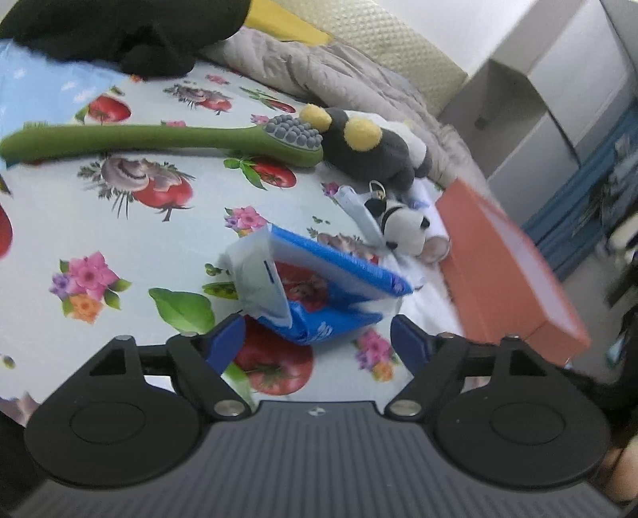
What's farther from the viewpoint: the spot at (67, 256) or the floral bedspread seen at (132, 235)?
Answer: floral bedspread seen at (132, 235)
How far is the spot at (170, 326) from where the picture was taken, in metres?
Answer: 0.180
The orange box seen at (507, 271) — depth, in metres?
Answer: 0.355
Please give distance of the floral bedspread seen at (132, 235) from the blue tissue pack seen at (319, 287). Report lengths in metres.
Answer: 0.156
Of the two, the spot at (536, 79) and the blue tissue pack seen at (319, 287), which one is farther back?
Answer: spot at (536, 79)
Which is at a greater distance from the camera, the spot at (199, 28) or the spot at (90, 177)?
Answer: spot at (199, 28)
